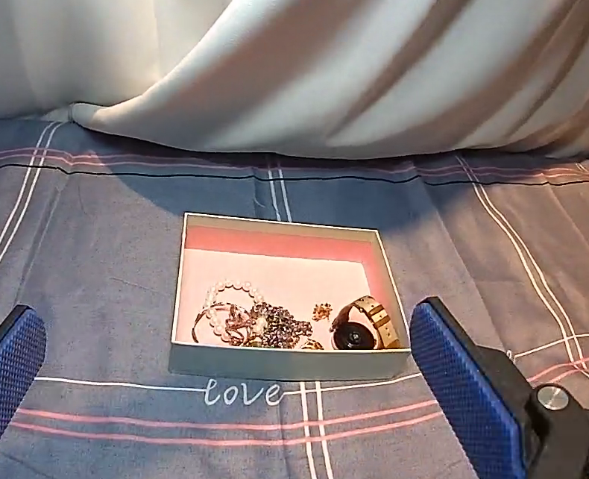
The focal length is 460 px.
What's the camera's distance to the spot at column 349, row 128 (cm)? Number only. 50.2
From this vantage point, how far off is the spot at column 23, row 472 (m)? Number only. 0.257
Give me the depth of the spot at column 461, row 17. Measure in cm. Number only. 43.4
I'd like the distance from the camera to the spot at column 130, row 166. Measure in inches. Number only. 21.3
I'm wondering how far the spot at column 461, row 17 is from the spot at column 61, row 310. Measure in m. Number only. 0.503
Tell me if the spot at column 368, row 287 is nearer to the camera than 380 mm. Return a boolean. False
